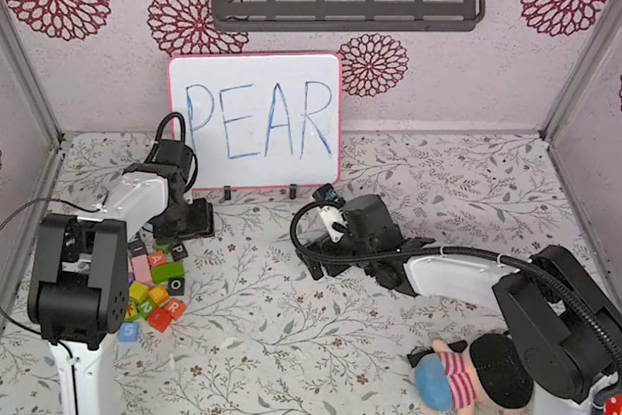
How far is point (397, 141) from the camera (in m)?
1.23
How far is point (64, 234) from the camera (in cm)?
57.4
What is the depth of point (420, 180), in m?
1.16
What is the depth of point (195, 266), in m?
1.02
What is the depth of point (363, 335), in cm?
92.6
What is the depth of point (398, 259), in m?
0.72
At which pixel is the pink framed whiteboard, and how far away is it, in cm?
(249, 122), 107.0 cm
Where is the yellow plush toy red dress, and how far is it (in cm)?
(621, 409), 79.4 cm
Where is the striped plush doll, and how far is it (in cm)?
(480, 378), 80.6 cm
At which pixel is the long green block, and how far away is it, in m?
(161, 274), 0.995 m
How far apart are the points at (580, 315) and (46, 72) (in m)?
1.09
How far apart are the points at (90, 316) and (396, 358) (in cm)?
55.1
